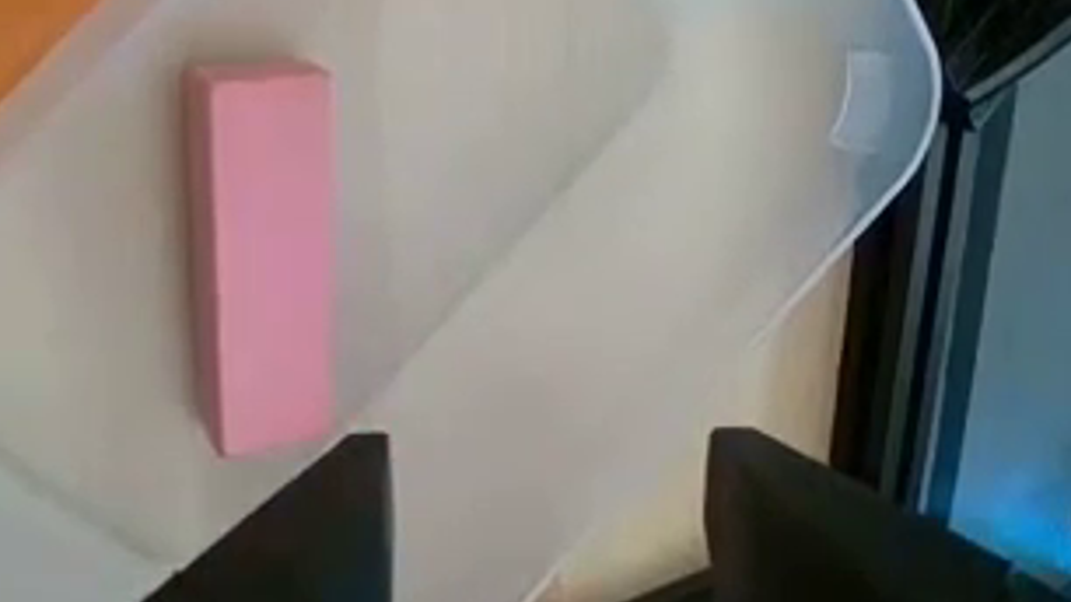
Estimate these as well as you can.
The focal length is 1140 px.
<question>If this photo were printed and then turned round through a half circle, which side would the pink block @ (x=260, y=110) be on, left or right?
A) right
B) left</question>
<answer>A)</answer>
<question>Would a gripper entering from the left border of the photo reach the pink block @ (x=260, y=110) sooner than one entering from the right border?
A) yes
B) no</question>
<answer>A)</answer>
